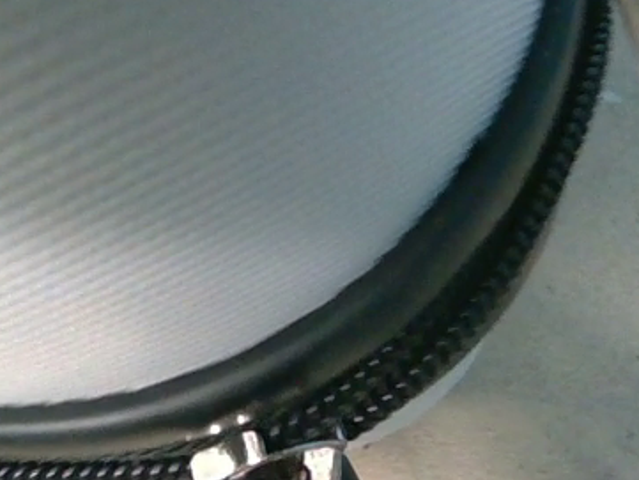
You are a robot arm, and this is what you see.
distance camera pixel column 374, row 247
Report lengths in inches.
Approximately 2.9 in.
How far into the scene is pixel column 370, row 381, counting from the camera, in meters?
Approximately 0.078 m.
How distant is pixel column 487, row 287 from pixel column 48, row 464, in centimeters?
Approximately 5.3 cm.
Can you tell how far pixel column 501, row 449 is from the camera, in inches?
Approximately 6.3 in.
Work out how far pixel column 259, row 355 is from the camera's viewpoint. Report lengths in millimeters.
Approximately 73 mm.
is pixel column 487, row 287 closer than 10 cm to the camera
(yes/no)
Yes.
